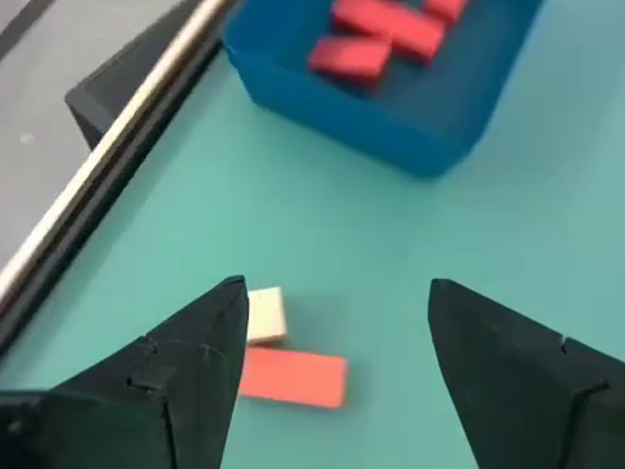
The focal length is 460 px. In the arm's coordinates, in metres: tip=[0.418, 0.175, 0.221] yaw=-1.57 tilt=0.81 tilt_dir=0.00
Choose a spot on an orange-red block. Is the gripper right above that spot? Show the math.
Orange-red block: at (293, 381)
Going straight down, the gripper lands at: (315, 387)
Gap right in the image ≈ -0.013 m
Gap up in the image ≈ 0.004 m
Image right, in the arm's axes = (cos(yaw), sin(yaw)) = (cos(-1.57), sin(-1.57)) = (0.001, -1.000)
Image up, in the arm's axes = (-sin(yaw), cos(yaw)) = (1.000, 0.001)
Move = gap right × image right + gap up × image up = -0.013 × (0.001, -1.000) + 0.004 × (1.000, 0.001) = (0.004, 0.013) m
New position = tip + move = (0.418, 0.175) + (0.004, 0.013) = (0.422, 0.188) m
Length of the move = √(0.004² + 0.013²) = 0.014 m
Lined up (within 0.02 m)? 0.014 < 0.02, so yes
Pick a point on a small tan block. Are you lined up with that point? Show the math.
Small tan block: at (263, 316)
Going straight down, the gripper lands at: (315, 387)
Gap right in the image ≈ -0.031 m
Gap up in the image ≈ 0.039 m
Image right, in the arm's axes = (cos(yaw), sin(yaw)) = (cos(-1.57), sin(-1.57)) = (0.001, -1.000)
Image up, in the arm's axes = (-sin(yaw), cos(yaw)) = (1.000, 0.001)
Move = gap right × image right + gap up × image up = -0.031 × (0.001, -1.000) + 0.039 × (1.000, 0.001) = (0.039, 0.031) m
New position = tip + move = (0.418, 0.175) + (0.039, 0.031) = (0.457, 0.206) m
Length of the move = √(0.039² + 0.031²) = 0.050 m
Lined up (within 0.02 m)? 0.050 ≥ 0.02, so no
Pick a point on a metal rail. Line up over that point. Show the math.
Metal rail: at (95, 199)
Going straight down, the gripper lands at: (315, 387)
Gap right in the image ≈ -0.158 m
Gap up in the image ≈ 0.128 m
Image right, in the arm's axes = (cos(yaw), sin(yaw)) = (cos(-1.57), sin(-1.57)) = (0.001, -1.000)
Image up, in the arm's axes = (-sin(yaw), cos(yaw)) = (1.000, 0.001)
Move = gap right × image right + gap up × image up = -0.158 × (0.001, -1.000) + 0.128 × (1.000, 0.001) = (0.128, 0.158) m
New position = tip + move = (0.418, 0.175) + (0.128, 0.158) = (0.546, 0.333) m
Length of the move = √(0.128² + 0.158²) = 0.203 m
Lined up already (within 0.02 m)? 0.203 ≥ 0.02, so no
